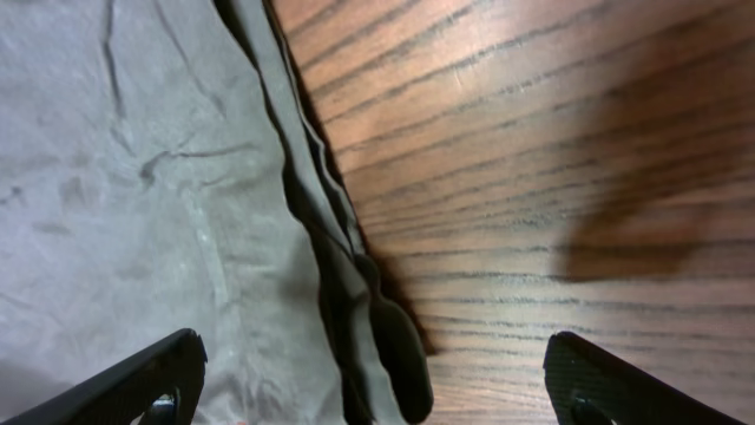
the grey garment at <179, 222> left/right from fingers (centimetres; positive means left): 8.2
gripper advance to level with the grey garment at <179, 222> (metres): 0.072
